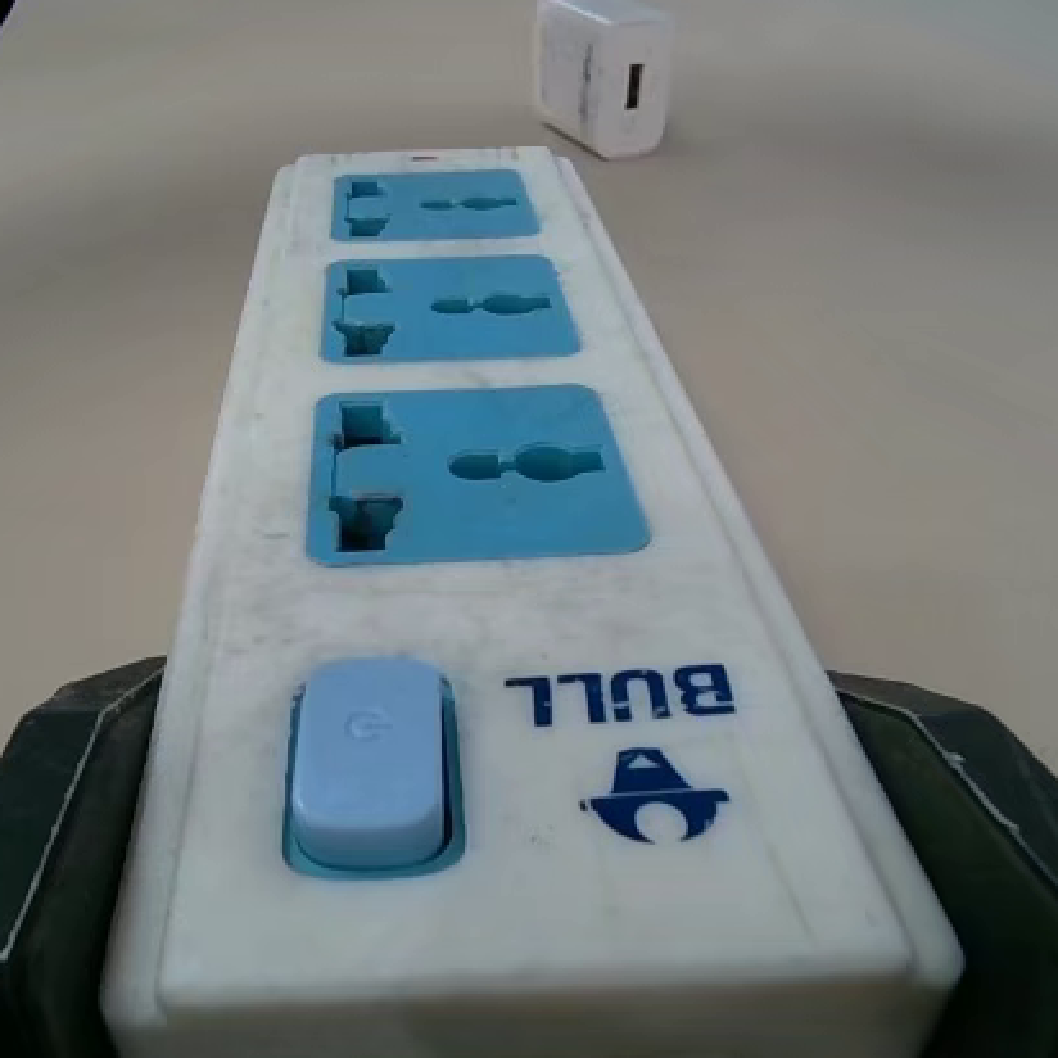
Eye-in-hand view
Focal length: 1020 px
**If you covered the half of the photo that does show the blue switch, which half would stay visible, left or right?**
Right

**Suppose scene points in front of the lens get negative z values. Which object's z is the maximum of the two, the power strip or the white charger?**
The power strip

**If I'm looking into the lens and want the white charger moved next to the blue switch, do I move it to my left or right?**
Right

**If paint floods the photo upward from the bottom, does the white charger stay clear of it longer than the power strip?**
Yes

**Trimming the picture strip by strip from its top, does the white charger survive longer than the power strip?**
No

